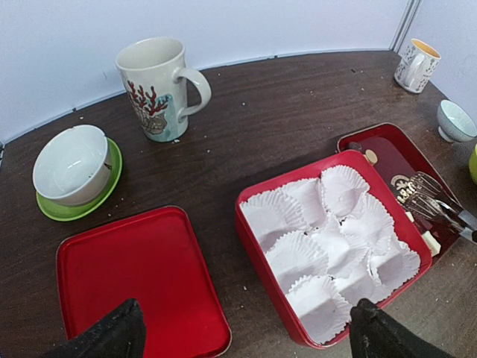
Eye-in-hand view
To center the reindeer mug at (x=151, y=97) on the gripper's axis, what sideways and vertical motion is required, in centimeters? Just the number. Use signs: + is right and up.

[-12.2, 7.0]

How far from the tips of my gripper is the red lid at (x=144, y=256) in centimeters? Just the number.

22.1

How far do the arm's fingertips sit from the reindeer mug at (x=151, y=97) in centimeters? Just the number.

28.3

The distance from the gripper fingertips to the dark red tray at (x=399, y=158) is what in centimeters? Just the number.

41.1

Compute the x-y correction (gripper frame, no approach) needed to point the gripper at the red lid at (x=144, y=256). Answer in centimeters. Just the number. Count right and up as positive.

[-12.2, -10.3]

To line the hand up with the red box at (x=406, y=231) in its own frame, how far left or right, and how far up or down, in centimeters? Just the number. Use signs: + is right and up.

[19.9, -7.4]

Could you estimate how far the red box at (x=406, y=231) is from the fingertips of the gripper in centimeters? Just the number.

26.4

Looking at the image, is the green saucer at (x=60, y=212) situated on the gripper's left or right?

left

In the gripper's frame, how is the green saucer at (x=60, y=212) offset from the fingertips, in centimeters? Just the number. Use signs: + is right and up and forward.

[-25.6, -6.2, 17.5]

